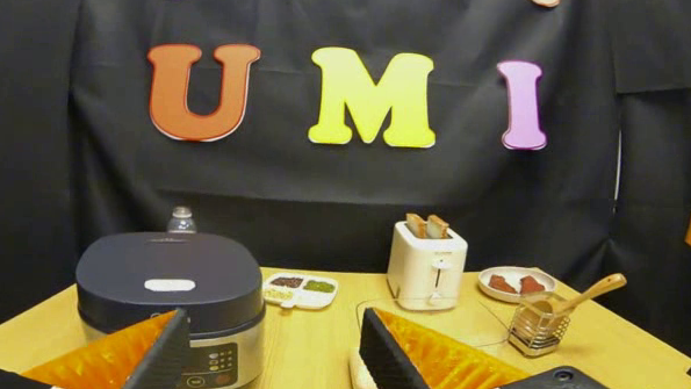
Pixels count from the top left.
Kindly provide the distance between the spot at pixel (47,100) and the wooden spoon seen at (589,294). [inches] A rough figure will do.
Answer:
50 in
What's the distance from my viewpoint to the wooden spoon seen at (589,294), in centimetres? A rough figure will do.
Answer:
45 cm
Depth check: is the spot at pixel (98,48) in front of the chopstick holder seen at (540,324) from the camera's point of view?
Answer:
No
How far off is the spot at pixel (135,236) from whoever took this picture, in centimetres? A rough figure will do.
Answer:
46 cm
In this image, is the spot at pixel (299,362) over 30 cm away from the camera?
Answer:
Yes
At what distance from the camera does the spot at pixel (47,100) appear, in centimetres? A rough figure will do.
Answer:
72 cm
